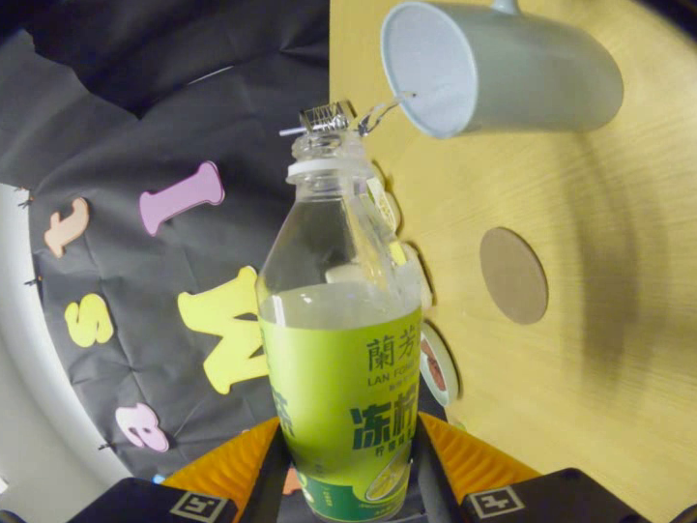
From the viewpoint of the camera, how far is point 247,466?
3.31 inches

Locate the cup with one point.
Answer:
[499, 67]

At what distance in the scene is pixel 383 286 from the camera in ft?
0.32

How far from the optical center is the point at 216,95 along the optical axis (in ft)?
2.54

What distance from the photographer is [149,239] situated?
78.0 cm

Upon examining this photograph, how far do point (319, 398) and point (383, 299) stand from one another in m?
0.04

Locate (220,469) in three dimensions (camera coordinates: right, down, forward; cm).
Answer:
(-4.7, 8.4, 8.0)

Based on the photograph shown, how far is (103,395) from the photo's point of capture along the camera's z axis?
30.20 inches

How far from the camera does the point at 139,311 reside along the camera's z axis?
77.8 centimetres

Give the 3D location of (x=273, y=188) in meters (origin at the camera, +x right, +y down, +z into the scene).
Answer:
(-0.195, -0.223, 0.779)

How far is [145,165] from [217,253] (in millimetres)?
442

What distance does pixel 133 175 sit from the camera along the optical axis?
2.561 ft

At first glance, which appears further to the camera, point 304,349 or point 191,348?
point 191,348

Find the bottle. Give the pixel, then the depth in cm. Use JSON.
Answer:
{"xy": [343, 351], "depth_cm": 9.2}

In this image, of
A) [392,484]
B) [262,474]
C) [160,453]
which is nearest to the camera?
[262,474]

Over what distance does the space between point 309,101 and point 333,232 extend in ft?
2.81

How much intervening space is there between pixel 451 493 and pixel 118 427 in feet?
4.32

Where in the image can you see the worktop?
(691, 323)

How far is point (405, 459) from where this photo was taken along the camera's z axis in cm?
10.8

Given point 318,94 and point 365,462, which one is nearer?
point 365,462

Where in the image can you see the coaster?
[512,276]
